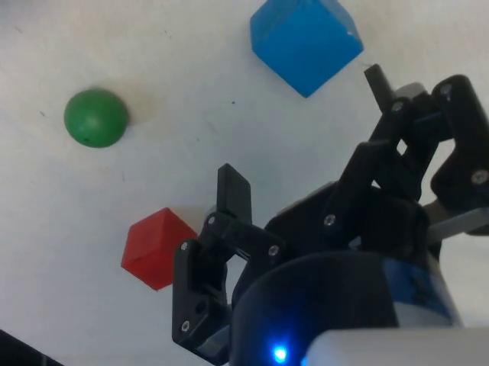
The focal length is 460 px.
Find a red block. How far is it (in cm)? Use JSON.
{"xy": [155, 236], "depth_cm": 42.7}
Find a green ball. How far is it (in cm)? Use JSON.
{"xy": [95, 113], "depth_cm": 33.3}
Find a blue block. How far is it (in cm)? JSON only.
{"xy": [306, 40], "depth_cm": 27.9}
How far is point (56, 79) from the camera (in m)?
0.354
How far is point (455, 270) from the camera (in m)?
0.517
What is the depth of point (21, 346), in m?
0.639
